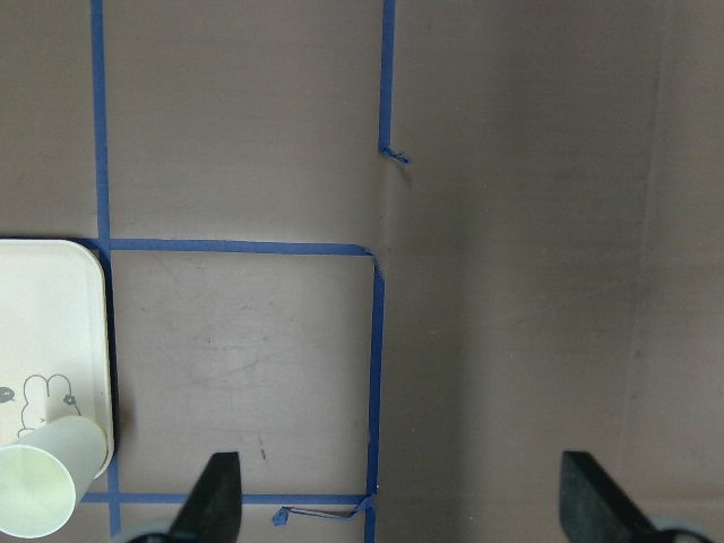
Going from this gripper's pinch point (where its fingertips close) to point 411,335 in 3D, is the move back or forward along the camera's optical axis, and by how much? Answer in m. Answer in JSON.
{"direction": "forward", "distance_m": 0.316}

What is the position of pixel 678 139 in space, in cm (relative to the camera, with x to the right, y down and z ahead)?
(27.7, -11.8, 46.2)

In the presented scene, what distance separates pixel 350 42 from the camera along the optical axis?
1.439 feet

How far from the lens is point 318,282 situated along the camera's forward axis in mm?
466

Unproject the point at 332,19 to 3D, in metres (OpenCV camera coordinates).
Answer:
(-0.027, -0.211, 0.436)

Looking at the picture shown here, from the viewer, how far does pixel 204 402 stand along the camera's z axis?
477mm

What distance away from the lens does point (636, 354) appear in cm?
48.9

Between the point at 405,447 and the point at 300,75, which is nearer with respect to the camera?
the point at 300,75

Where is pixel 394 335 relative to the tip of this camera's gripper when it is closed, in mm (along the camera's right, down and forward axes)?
(14, -1, 315)

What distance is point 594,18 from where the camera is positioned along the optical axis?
0.445 meters

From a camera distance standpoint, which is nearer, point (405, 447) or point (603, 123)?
point (603, 123)

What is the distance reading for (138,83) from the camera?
43.6 centimetres

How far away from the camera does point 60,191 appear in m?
0.445

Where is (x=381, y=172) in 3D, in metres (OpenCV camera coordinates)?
(0.015, -0.088, 0.454)

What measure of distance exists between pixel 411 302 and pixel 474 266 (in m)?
0.065

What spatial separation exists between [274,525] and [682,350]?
0.418m

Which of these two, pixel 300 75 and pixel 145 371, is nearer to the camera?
pixel 300 75

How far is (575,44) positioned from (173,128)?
348 millimetres

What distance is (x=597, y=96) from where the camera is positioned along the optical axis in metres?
0.454

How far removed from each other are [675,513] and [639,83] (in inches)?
16.20

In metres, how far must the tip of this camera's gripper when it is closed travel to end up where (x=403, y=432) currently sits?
0.342

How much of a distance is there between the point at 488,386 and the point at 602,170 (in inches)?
8.62

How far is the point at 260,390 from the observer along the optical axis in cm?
47.8

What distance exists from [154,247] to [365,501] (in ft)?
0.998

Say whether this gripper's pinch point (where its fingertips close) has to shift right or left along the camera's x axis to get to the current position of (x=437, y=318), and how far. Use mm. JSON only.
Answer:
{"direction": "right", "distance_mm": 53}
